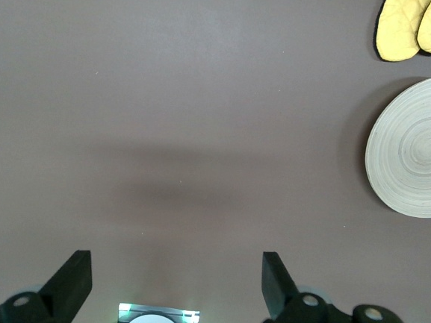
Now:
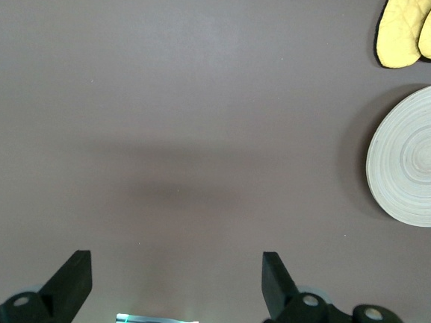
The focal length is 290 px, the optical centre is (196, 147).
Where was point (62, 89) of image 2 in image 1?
[67, 81]
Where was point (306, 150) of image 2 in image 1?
[306, 142]
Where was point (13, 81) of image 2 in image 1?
[20, 73]
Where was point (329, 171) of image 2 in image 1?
[328, 163]
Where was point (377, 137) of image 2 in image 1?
[376, 129]
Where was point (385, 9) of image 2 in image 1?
[384, 3]
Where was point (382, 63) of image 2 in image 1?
[382, 57]
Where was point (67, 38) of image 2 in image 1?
[72, 31]
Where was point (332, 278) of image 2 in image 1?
[331, 269]
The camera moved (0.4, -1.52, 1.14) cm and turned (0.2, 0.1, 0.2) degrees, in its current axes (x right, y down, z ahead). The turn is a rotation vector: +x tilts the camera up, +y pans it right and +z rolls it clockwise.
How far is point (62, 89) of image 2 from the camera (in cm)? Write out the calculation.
Match in image 1: (67, 81)
Lens distortion: small
Corrected for the turn = (67, 81) rotated by (-0.2, -0.1, -0.2) degrees = (66, 82)
Disparity in y = 82 - 89 = -7 px, too small to triangulate
Depth by eye ≈ 56.8 cm
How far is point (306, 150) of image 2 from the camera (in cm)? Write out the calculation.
Match in image 1: (306, 142)
Lens distortion: small
Corrected for the turn = (306, 142) rotated by (-0.2, -0.1, -0.2) degrees = (305, 143)
Disparity in y = 143 - 150 = -7 px, too small to triangulate
Depth by eye ≈ 60.1 cm
